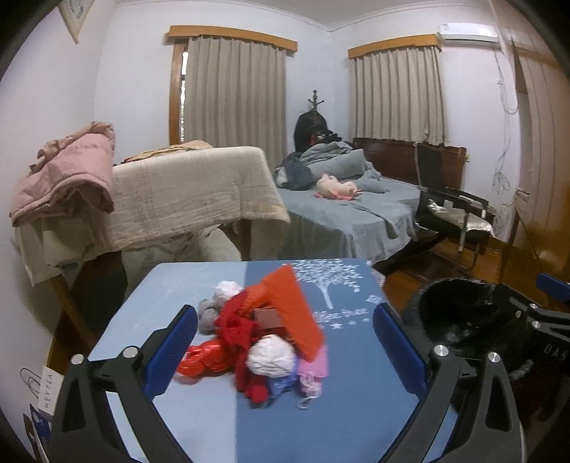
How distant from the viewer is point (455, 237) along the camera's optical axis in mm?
1033

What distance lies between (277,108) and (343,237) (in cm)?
255.8

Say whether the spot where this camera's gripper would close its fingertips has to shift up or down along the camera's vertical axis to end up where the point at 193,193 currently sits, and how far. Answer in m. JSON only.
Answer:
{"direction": "up", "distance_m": 0.201}

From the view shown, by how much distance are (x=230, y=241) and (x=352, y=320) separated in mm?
1670

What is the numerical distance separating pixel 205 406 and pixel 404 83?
3.336 metres

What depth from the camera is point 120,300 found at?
1.107m

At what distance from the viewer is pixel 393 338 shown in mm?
85

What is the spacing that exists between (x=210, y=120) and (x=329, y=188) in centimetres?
187.2

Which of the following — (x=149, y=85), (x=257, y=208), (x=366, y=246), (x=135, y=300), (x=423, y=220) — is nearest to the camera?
(x=135, y=300)

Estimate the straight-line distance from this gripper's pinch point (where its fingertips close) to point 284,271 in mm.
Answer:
163

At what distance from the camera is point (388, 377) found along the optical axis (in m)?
0.247

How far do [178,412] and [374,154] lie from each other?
3.319 m

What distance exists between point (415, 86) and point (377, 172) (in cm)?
150.8

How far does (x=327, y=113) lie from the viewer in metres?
3.067

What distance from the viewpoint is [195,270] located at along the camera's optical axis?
52.6 cm

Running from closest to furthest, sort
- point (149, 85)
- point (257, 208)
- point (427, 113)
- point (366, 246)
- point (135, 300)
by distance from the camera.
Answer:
point (135, 300)
point (257, 208)
point (366, 246)
point (149, 85)
point (427, 113)

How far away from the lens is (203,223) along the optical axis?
736 mm

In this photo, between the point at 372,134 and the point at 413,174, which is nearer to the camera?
the point at 413,174

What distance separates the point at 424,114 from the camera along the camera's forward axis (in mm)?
1958

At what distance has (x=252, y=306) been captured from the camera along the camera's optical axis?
30.1 cm

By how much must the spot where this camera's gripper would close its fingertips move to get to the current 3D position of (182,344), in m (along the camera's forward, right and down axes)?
(-0.039, -0.051, 0.016)

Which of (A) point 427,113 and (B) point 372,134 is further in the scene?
(B) point 372,134

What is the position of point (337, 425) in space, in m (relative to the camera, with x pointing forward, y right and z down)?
(0.190, 0.063, 0.222)

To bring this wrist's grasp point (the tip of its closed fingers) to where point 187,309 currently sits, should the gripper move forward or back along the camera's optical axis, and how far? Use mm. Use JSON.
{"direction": "back", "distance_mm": 27}

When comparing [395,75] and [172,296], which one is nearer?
[172,296]

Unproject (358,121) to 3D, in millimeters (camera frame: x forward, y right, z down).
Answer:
(2802, 1104, -1826)

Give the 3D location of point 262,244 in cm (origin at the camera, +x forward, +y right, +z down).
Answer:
(88.6, -9.4, 0.8)
